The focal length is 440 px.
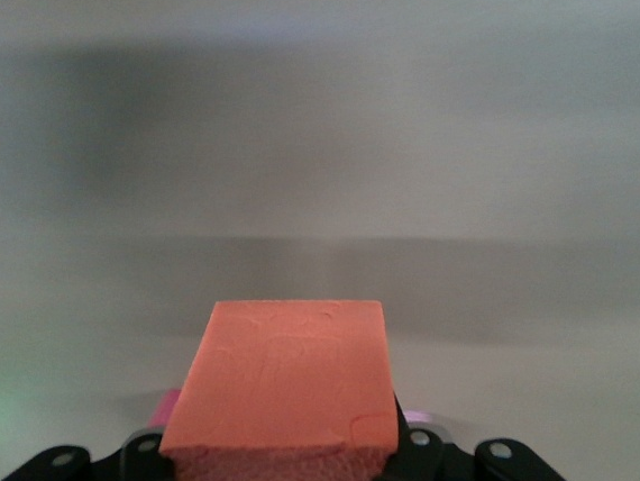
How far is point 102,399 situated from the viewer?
12.61 inches

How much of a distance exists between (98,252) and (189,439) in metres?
0.184

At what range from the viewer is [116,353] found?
29.5 cm

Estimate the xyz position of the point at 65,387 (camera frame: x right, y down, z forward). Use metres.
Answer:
(-0.186, 0.107, 0.318)

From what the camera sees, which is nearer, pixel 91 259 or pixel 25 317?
pixel 91 259

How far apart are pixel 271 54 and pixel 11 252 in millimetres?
200

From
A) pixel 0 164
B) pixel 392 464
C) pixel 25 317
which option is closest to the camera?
pixel 392 464

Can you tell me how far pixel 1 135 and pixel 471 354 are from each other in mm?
286

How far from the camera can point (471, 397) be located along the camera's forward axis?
10.96 inches

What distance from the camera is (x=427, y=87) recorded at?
7.41 inches

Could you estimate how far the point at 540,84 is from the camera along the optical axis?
183mm

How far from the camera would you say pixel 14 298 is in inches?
11.01

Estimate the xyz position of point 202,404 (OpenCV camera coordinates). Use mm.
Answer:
(-31, 43, 113)

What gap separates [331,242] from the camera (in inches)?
9.16

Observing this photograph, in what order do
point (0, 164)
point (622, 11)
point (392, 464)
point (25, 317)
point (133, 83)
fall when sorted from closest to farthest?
1. point (392, 464)
2. point (622, 11)
3. point (133, 83)
4. point (0, 164)
5. point (25, 317)

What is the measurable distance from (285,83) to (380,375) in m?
0.134

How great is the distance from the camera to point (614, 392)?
0.867ft

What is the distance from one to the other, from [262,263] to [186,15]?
5.00 inches

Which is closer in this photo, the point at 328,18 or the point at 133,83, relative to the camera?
the point at 328,18

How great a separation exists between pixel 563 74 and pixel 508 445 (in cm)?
15.2

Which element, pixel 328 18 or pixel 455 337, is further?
pixel 455 337

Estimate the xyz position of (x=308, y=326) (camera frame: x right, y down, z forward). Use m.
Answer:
(-0.004, 0.028, 0.142)

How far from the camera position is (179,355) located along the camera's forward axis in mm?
289
